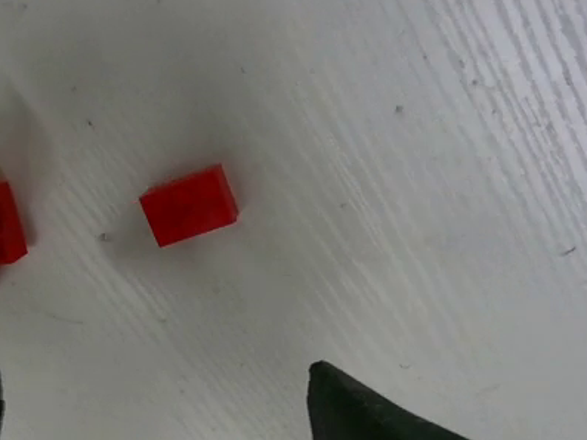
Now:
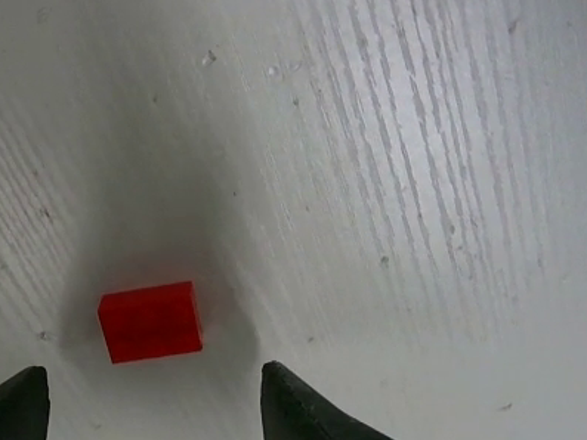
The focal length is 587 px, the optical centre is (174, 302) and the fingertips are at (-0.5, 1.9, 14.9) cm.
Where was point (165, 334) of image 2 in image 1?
[200, 212]
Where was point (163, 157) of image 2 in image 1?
[175, 50]
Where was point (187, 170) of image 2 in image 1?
[197, 59]
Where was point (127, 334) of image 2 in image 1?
[169, 217]
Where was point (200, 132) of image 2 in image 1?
[202, 20]
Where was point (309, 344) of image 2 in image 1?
[342, 209]
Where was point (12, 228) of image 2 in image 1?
[65, 142]
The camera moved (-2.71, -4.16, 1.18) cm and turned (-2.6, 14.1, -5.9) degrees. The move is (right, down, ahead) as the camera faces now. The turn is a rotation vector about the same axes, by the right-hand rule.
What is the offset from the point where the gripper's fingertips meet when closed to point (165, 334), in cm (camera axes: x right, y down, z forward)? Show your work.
In image 1: (200, 212)
Lens distortion: small
Without the rotation = (200, 212) rotated by (2.6, -14.1, 5.9) degrees = (65, 178)
Parallax in y = 178 − 334 = -156 px
Pixels from centre = 178 − 302 = -124 px
Depth = (focal length × move down − pixels from centre × move ahead) ÷ parallax = (587 × (-4.16) − (-124) × 1.18) ÷ (-156) = (-2441.92 − (-146.32)) ÷ (-156) = -2295.6 ÷ (-156) = 14.7 cm
Right of the camera = (x − centre x) × depth ÷ focal length = (165 − 174) × 14.7 ÷ 587 = -0.2 cm
Down from the camera = (y − centre y) × depth ÷ focal length = (334 − 302) × 14.7 ÷ 587 = 0.8 cm
Offset = (right, down, depth) − fingertips = (-0.2, 0.8, 14.7) − (-0.5, 1.9, 14.9) = (0.3, -1.1, -0.2) cm
Between the fingers? maybe
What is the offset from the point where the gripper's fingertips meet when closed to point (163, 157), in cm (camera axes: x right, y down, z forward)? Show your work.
In image 1: (175, 50)
Lens distortion: small
Without the rotation = (175, 50) rotated by (2.6, -14.1, 5.9) degrees = (55, 5)
Parallax in y = 5 − 157 = -152 px
Pixels from centre = 5 − 302 = -297 px
Depth = (focal length × move down − pixels from centre × move ahead) ÷ parallax = (587 × (-4.16) − (-297) × 1.18) ÷ (-152) = (-2441.92 − (-350.46)) ÷ (-152) = -2091.46 ÷ (-152) = 13.8 cm
Right of the camera = (x − centre x) × depth ÷ focal length = (163 − 174) × 13.8 ÷ 587 = -0.3 cm
Down from the camera = (y − centre y) × depth ÷ focal length = (157 − 302) × 13.8 ÷ 587 = -3.4 cm
Offset = (right, down, depth) − fingertips = (-0.3, -3.4, 13.8) − (-0.5, 1.9, 14.9) = (0.2, -5.3, -1.1) cm
Between the fingers? no
